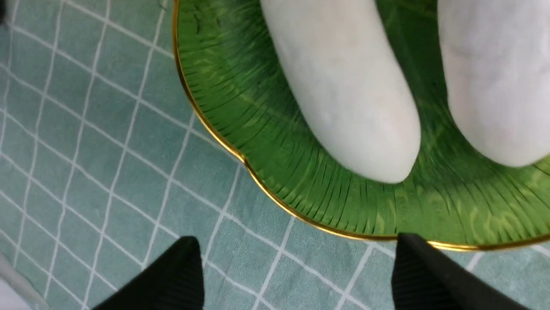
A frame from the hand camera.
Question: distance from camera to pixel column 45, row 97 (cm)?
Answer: I'd estimate 32.2 centimeters.

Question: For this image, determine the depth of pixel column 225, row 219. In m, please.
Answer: Looks like 0.264 meters.

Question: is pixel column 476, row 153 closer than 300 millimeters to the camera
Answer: Yes.

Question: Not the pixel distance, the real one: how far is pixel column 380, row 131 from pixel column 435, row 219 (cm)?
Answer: Around 5.0 centimeters.

